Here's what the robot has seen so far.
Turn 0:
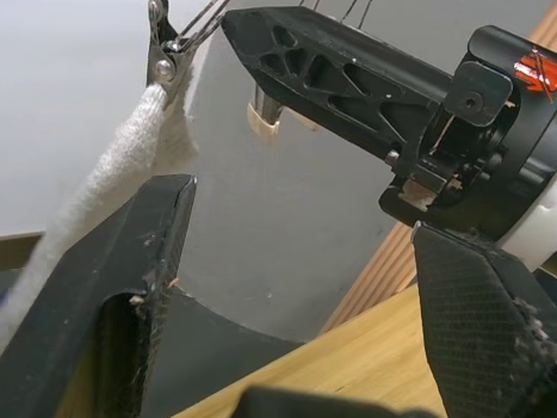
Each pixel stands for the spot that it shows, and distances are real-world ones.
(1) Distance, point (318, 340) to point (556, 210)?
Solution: roughly 15.0 inches
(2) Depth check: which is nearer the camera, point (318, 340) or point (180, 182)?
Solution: point (180, 182)
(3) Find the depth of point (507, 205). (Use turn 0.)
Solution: roughly 4.5 inches
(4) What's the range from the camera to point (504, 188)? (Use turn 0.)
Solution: roughly 4.4 inches
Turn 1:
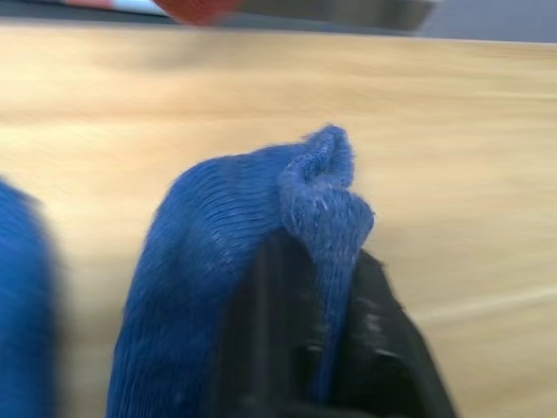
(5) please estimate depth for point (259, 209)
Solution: roughly 4.0 inches
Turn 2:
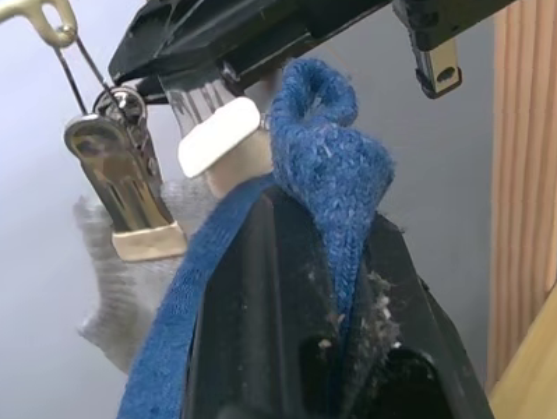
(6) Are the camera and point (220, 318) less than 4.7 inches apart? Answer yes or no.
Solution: yes
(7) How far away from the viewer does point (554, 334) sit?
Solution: roughly 18.4 inches
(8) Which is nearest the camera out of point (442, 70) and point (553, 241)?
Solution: point (442, 70)
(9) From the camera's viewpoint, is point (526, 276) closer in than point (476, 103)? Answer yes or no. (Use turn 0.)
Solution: yes
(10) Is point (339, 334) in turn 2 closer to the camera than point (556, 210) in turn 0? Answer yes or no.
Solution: yes
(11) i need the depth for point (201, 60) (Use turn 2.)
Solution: roughly 4.7 inches
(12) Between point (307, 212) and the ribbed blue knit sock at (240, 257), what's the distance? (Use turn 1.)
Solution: roughly 0.8 inches
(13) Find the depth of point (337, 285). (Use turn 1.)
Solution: roughly 2.9 inches
